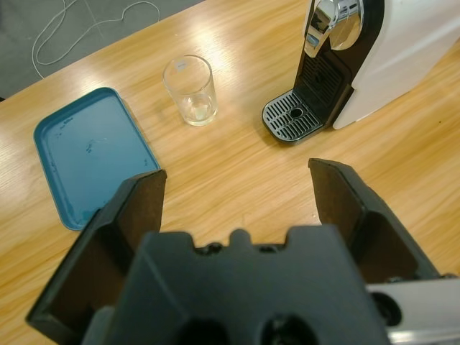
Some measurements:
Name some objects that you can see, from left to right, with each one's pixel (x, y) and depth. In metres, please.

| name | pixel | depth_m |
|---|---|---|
| blue tray | [87, 147] | 0.376 |
| clear glass cup | [187, 79] | 0.365 |
| white coffee machine | [358, 57] | 0.220 |

